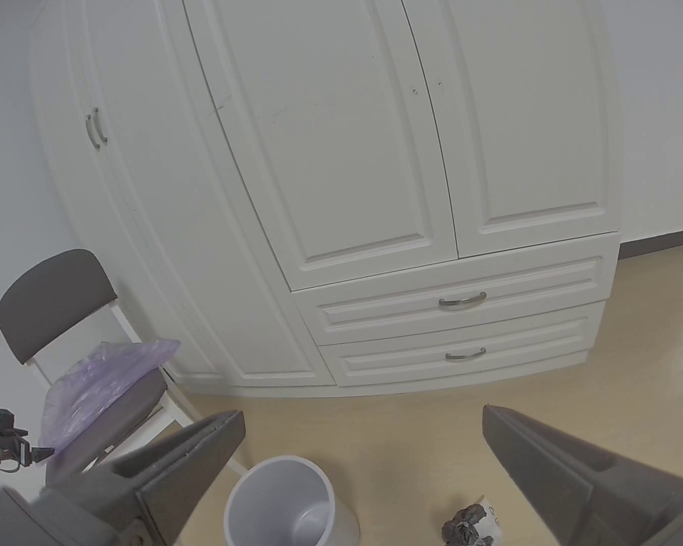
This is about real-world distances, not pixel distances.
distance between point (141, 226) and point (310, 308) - 54 cm
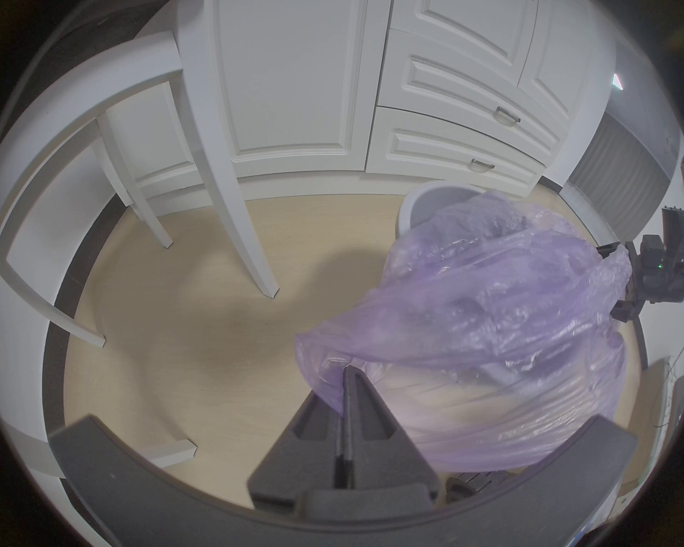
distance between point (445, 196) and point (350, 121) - 33 cm
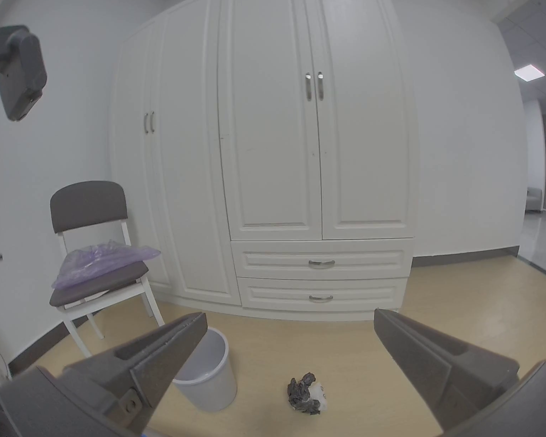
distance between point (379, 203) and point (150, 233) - 114 cm
